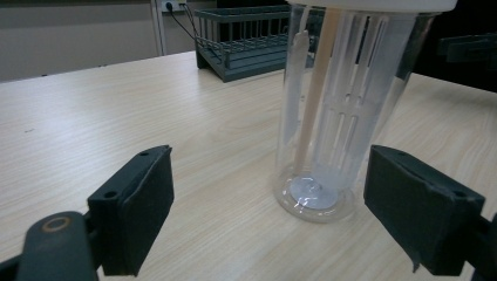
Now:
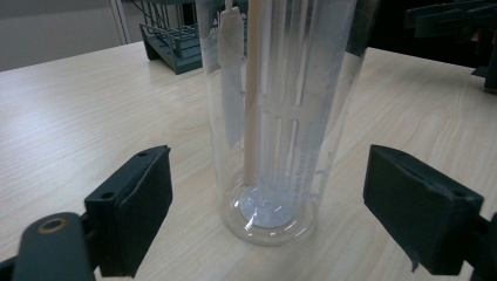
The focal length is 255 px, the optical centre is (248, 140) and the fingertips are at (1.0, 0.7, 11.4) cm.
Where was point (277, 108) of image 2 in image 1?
[342, 106]
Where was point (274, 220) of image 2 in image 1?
[320, 204]
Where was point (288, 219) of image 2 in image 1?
[332, 204]
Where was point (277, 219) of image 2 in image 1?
[322, 203]
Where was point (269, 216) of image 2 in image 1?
[315, 200]
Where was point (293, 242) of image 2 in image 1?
[337, 222]
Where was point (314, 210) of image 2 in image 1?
[354, 199]
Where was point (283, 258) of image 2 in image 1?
[329, 232]
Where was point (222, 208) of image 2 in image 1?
[276, 191]
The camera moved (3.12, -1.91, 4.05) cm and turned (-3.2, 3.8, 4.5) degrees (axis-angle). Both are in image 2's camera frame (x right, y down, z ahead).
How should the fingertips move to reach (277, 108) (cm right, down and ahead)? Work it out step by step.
Match in image 1: (342, 106)
Lens distortion: small
Corrected for the turn = (342, 106) rotated by (3.2, -3.8, -4.5) degrees = (321, 86)
Parallax in x = 321 − 277 = 44 px
Pixels from centre = 321 − 248 = 73 px
Depth = (focal length × move right − pixels from centre × move ahead) ÷ parallax = (255 × 3.12 − 73 × 4.05) ÷ 44 = (795.6 − 295.65) ÷ 44 = 499.95 ÷ 44 = 11.4 cm
Right of the camera = (x − centre x) × depth ÷ focal length = (277 − 248) × 11.4 ÷ 255 = 1.3 cm
Down from the camera = (y − centre y) × depth ÷ focal length = (108 − 140) × 11.4 ÷ 255 = -1.4 cm
Offset = (right, down, depth) − fingertips = (1.3, -1.4, 11.4) − (1.0, 0.7, 11.4) = (0.3, -2.1, 0.0) cm
If I closed now, would that point be between the fingertips? no
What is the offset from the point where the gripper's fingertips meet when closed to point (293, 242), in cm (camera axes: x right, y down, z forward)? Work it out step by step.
Match in image 1: (337, 222)
Lens distortion: small
Corrected for the turn = (337, 222) rotated by (3.2, -3.8, -4.5) degrees = (323, 199)
Parallax in y = 199 − 242 = -43 px
Pixels from centre = 199 − 140 = 59 px
Depth = (focal length × move down − pixels from centre × move ahead) ÷ parallax = (255 × (-1.91) − 59 × 4.05) ÷ (-43) = (-487.05 − 238.95) ÷ (-43) = -726 ÷ (-43) = 16.9 cm
Right of the camera = (x − centre x) × depth ÷ focal length = (293 − 248) × 16.9 ÷ 255 = 3.0 cm
Down from the camera = (y − centre y) × depth ÷ focal length = (242 − 140) × 16.9 ÷ 255 = 6.8 cm
Offset = (right, down, depth) − fingertips = (3.0, 6.8, 16.9) − (1.0, 0.7, 11.4) = (2.0, 6.1, 5.5) cm
If I closed now, would that point be between the fingertips? no
